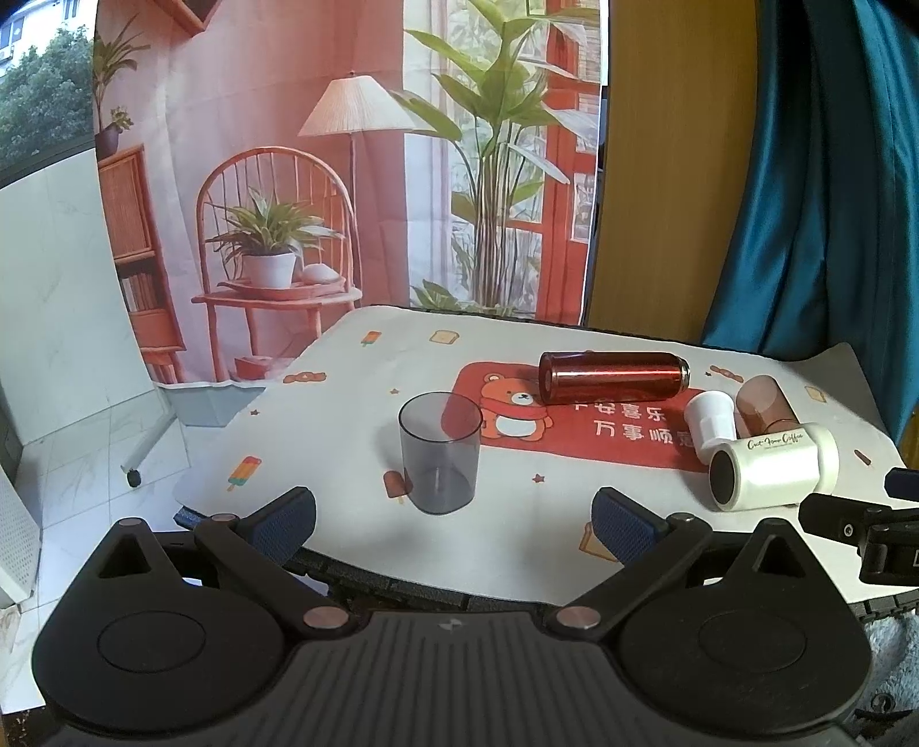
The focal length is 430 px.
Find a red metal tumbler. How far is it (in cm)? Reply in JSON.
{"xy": [569, 377], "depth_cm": 49.1}
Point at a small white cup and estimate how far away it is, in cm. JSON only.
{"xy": [710, 411], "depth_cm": 41.9}
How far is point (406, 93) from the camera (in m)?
0.701
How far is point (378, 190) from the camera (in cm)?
82.4
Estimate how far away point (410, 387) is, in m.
0.549
